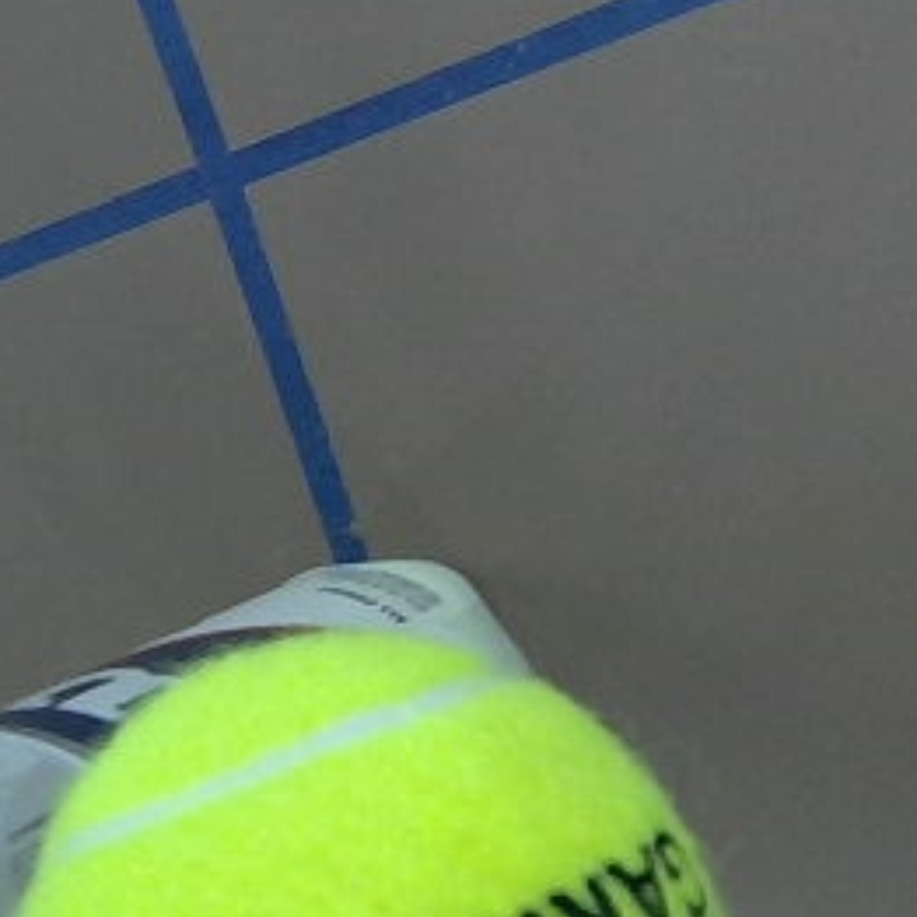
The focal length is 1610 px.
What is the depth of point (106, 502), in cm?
45.6
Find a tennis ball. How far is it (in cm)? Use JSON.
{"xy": [358, 873], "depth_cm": 12.5}
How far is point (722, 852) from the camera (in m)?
0.406
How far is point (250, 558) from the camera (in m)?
0.444
